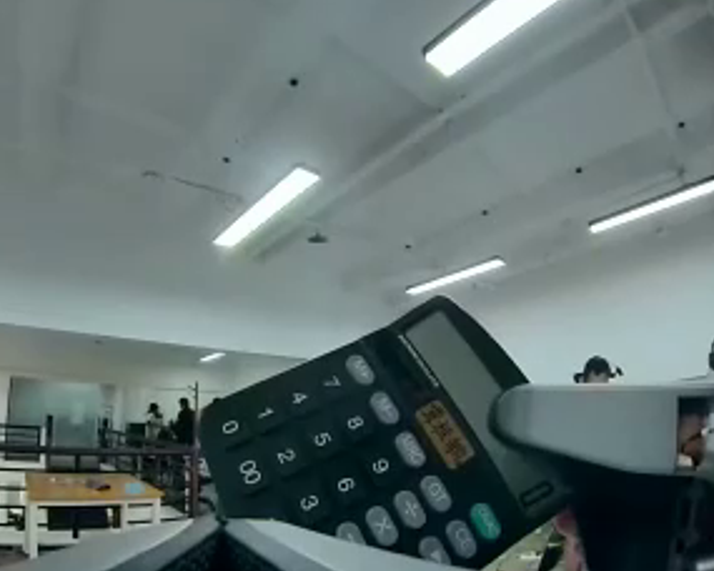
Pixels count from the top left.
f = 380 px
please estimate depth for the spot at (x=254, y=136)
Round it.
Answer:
120 inches
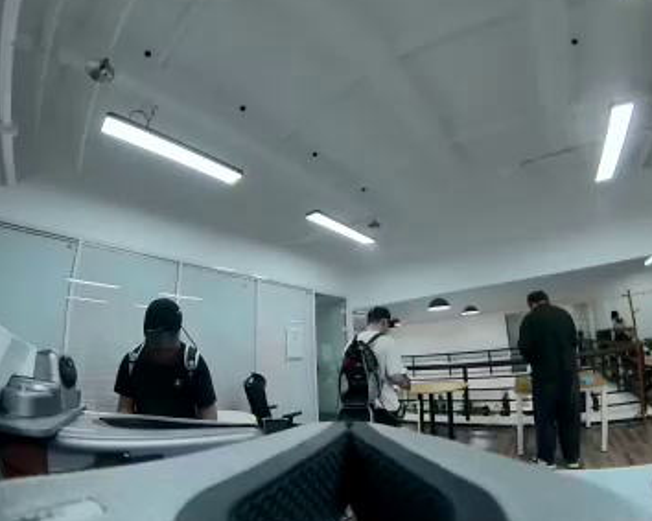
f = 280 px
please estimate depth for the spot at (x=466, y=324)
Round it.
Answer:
251 inches
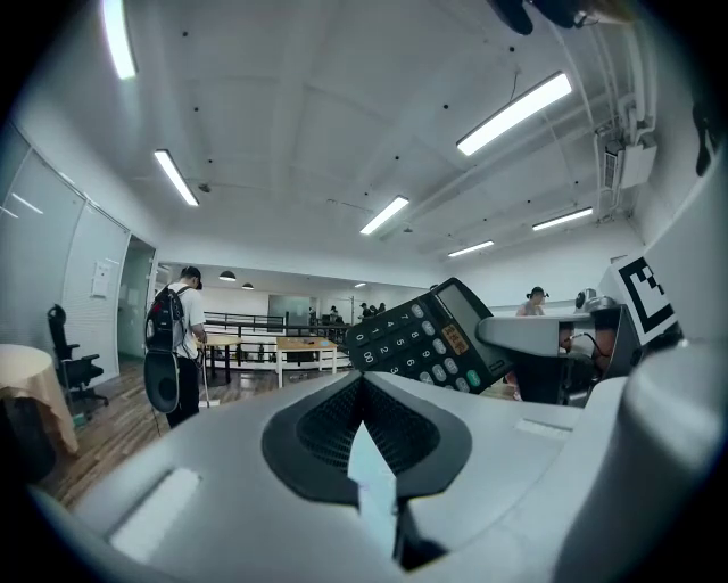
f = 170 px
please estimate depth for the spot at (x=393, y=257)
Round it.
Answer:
193 inches
